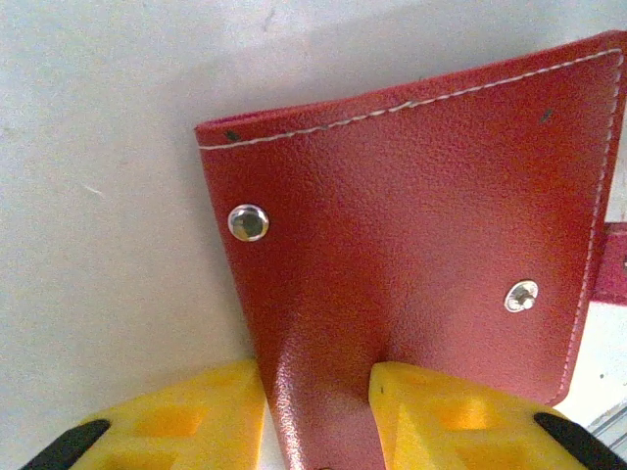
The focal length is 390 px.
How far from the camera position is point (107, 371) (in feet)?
0.252

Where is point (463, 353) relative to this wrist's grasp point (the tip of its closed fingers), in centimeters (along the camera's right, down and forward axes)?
(3.6, -0.5, 0.2)

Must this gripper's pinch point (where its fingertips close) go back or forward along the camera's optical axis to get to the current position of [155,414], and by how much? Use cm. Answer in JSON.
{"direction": "back", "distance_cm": 2.5}

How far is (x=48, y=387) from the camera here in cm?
7.3

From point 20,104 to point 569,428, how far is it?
0.316 feet

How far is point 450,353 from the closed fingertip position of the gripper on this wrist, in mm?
32

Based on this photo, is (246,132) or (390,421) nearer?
(246,132)

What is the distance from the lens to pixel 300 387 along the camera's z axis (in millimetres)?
84

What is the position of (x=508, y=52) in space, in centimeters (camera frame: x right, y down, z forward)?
(4.4, -4.1, 8.7)

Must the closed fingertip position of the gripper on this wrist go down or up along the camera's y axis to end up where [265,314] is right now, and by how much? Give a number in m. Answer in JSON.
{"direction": "up", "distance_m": 0.020}

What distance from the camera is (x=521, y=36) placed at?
0.086 meters

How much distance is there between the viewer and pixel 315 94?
0.238 feet

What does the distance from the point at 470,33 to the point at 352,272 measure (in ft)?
0.185

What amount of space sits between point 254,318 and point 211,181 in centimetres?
2.8

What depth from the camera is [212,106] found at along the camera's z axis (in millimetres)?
66

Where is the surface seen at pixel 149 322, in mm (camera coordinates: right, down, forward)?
(-33, 18, 76)

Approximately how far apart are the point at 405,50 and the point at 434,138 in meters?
0.021

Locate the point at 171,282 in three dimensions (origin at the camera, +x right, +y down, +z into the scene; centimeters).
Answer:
(-2.8, 0.9, 7.5)

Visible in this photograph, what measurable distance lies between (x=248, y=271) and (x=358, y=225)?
0.071 ft

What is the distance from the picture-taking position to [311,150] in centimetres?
6.3

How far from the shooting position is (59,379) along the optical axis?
0.240 ft

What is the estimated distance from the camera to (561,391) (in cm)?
11.8
